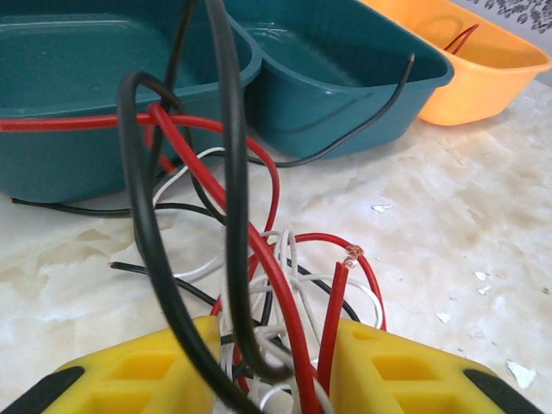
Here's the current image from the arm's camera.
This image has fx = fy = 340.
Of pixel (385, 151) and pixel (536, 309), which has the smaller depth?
Pixel (536, 309)
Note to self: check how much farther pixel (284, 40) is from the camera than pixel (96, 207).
7.7 inches
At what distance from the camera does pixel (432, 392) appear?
2.3 inches
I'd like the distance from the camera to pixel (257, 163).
9.2 inches
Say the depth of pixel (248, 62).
7.5 inches
